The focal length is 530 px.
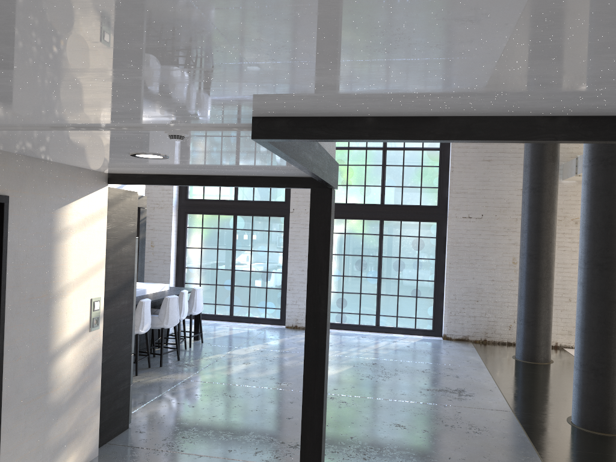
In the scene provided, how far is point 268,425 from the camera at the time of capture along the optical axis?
5.16m

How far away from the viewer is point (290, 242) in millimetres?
10510

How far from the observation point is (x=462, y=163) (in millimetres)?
9887

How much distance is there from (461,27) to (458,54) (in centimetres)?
16

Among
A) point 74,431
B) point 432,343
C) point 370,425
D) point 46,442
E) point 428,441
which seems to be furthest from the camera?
point 432,343

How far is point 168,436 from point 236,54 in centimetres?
427

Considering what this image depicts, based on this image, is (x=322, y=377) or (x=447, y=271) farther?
(x=447, y=271)

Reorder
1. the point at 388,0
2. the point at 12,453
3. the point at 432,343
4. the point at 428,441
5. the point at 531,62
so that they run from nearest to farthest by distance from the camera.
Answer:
the point at 388,0 < the point at 531,62 < the point at 12,453 < the point at 428,441 < the point at 432,343

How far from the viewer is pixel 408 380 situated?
22.9ft

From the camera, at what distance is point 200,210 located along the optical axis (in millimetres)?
11136

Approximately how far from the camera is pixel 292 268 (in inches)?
413

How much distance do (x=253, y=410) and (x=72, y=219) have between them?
281 cm

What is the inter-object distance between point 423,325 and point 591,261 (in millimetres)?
5198

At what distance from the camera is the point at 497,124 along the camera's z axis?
182cm

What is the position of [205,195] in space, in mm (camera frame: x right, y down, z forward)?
(-2150, -923, 11180)

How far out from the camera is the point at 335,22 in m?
1.08

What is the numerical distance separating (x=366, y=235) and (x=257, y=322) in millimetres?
2845

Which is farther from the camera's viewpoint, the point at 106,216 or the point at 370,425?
the point at 370,425

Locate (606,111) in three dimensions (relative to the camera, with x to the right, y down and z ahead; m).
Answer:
(0.95, -0.41, 1.70)

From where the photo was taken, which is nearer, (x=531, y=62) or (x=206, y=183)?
(x=531, y=62)

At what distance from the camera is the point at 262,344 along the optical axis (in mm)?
8843

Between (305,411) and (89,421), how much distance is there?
5.70 feet

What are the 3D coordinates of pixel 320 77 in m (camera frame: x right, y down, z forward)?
(0.04, -0.44, 1.46)
